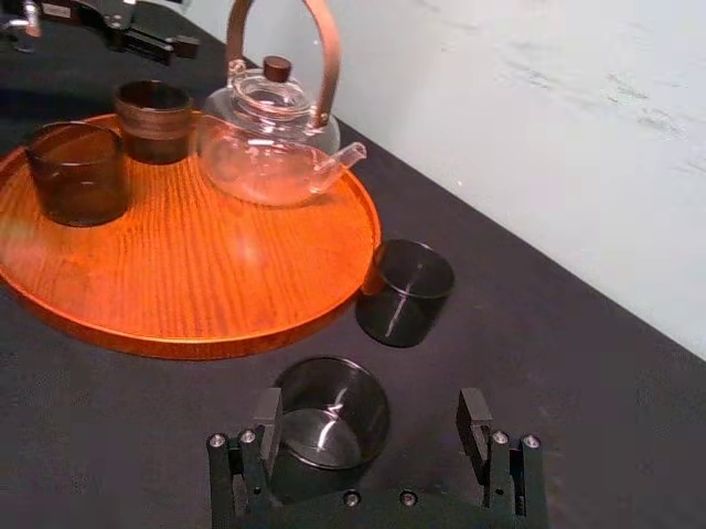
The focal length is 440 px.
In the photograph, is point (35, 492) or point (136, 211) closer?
point (35, 492)

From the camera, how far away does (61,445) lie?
23.2 cm

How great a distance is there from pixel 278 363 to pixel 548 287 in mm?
297

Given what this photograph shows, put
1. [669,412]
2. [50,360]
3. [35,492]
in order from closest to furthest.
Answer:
[35,492] → [50,360] → [669,412]

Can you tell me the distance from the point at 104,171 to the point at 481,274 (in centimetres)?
34.5

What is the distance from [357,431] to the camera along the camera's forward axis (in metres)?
0.272

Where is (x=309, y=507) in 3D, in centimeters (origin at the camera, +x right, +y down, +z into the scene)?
(-1.3, 6.7, 12.2)

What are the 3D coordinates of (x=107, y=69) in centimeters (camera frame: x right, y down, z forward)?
(-33.1, -26.9, 57.4)

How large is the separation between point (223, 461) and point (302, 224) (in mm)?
296

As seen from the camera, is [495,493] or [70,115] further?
[70,115]

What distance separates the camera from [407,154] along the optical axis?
582mm

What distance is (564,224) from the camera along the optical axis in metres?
0.476

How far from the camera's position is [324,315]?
0.325 meters

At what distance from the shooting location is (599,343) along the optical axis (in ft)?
1.325

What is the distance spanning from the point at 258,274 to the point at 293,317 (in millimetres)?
53

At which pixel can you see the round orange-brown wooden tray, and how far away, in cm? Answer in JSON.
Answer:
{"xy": [222, 266], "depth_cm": 35.4}

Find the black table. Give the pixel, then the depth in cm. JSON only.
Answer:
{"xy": [573, 364], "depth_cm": 37.5}

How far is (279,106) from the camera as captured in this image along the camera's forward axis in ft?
1.276

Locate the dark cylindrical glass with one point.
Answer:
(331, 413)

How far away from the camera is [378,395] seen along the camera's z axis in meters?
0.250
